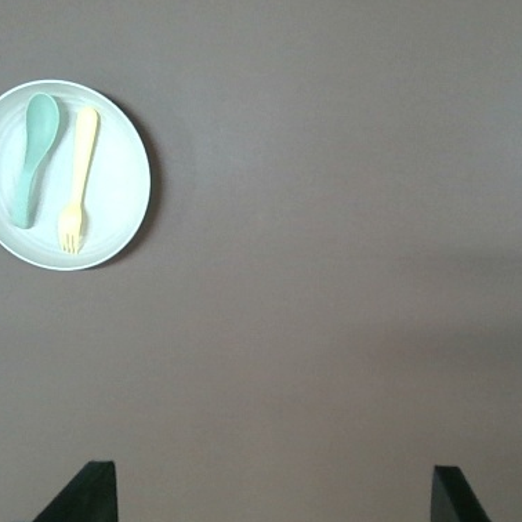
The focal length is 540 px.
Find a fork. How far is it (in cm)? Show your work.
Pixel: (89, 120)
Opposite edges: (66, 251), (87, 106)
Size in the image = √((87 - 66)² + (251 - 106)²) = 147 px
Actual size ≈ 15.9 cm
Depth = focal length × actual size / size in the image = 540 × 15.9 / 147 = 58.4 cm
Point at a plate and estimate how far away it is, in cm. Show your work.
Pixel: (119, 182)
Opposite edges: (58, 80), (58, 269)
Size in the image = 269 - 80 = 189 px
Actual size ≈ 20.1 cm
Depth = focal length × actual size / size in the image = 540 × 20.1 / 189 = 57.4 cm
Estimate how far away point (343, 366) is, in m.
0.616
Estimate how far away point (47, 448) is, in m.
0.648
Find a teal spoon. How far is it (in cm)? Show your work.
Pixel: (43, 111)
Opposite edges: (26, 228), (46, 94)
Size in the image = √((46 - 26)² + (228 - 94)²) = 135 px
Actual size ≈ 14.6 cm
Depth = focal length × actual size / size in the image = 540 × 14.6 / 135 = 58.4 cm
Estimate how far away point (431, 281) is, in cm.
59.5
